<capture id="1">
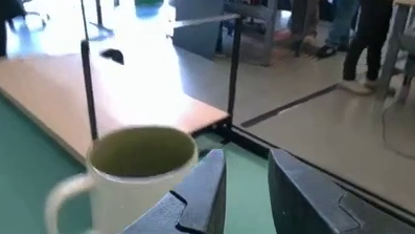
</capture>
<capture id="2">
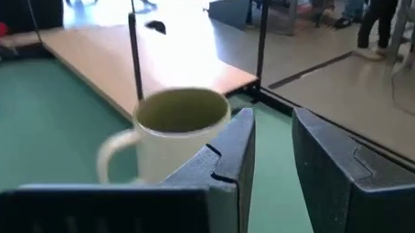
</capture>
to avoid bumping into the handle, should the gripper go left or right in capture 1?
right
